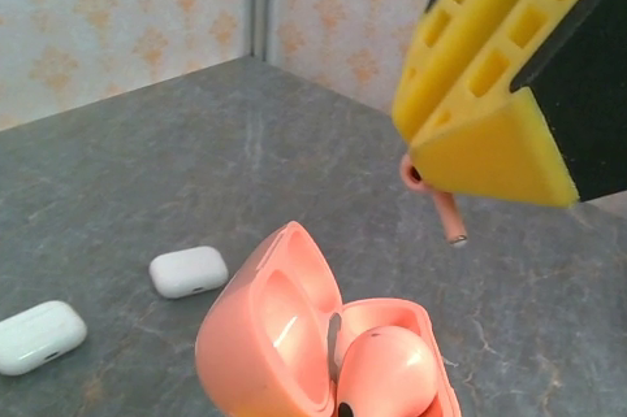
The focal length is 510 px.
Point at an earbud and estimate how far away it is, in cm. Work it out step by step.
Position in the image: (386, 386)
Edge pixels: (337, 385), (436, 385)
Apparent size = 436 - 337 = 99 px
True size ≈ 1.4 cm
Distance from the camera = focal length * true size / apparent size = 510 * 1.4 / 99 = 7.2 cm
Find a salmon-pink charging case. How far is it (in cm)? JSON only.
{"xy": [263, 353], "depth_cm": 6.0}
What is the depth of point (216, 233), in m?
0.496
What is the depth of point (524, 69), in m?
0.101
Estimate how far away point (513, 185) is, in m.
0.121
